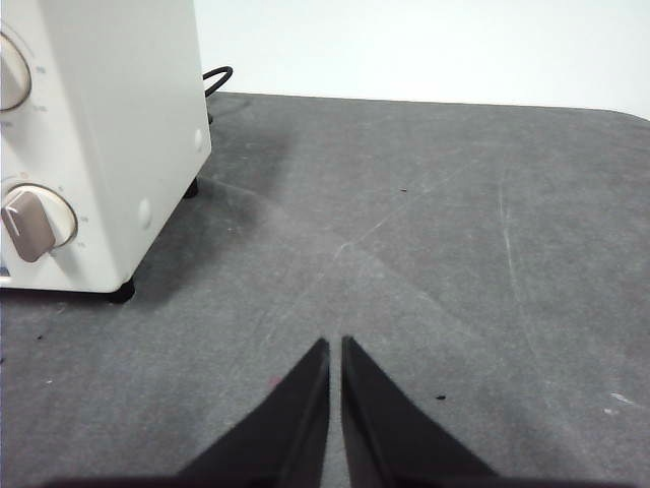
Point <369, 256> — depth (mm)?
Approx. 347 mm.
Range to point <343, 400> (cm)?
Approx. 11.0 cm.
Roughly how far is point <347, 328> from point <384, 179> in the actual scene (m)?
Approx. 0.212 m.
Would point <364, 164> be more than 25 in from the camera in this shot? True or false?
False.
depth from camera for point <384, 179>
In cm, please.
Approx. 45.6 cm.
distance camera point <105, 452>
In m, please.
Approx. 0.212 m.
